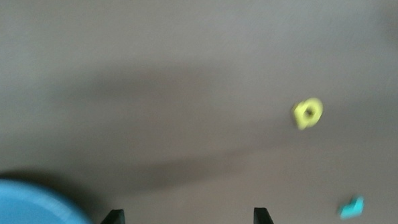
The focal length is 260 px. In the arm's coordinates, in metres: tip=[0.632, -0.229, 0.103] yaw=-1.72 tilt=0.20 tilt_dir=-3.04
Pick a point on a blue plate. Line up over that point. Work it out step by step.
Blue plate: pixel (30, 217)
Where the gripper would land: (190, 149)
Error right in the picture ≈ -0.176 m
Error up in the picture ≈ -0.069 m
Picture right, in the arm's axes = (cos(yaw), sin(yaw)) = (cos(-1.72), sin(-1.72)) = (-0.149, -0.989)
Picture up, in the arm's axes = (-sin(yaw), cos(yaw)) = (0.989, -0.149)
Move = error right × picture right + error up × picture up = -0.176 × (-0.149, -0.989) + (-0.069) × (0.989, -0.149) = (-0.042, 0.184) m
Goal = tip + move = (0.632, -0.229) + (-0.042, 0.184) = (0.590, -0.045) m
Length of the move = √((-0.042)² + 0.184²) = 0.189 m
Lined up already (within 0.02 m)? 0.189 ≥ 0.02, so no
